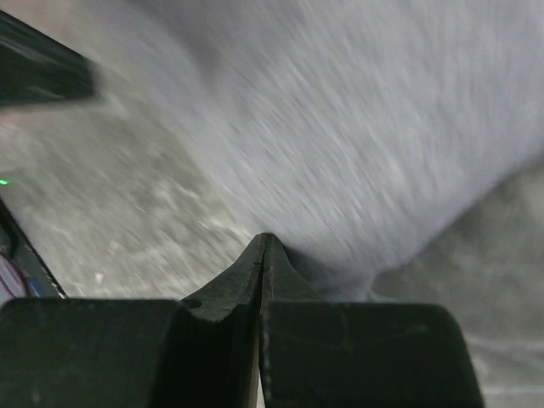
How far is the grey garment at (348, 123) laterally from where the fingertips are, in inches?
Right 1.1 inches.
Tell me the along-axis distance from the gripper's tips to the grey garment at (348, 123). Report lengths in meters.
0.012 meters.
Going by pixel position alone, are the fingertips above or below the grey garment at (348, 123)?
Below.
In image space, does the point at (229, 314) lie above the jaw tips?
No.
